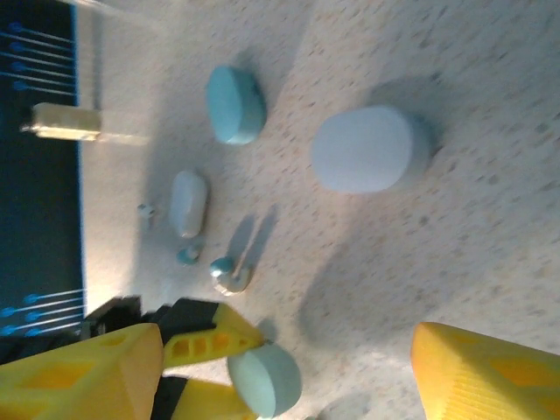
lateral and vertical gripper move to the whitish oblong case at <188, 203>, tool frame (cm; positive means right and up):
[-8.5, -5.5]
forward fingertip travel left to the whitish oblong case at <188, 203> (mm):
210
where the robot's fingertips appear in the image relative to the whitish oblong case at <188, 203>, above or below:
below
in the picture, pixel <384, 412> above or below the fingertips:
below
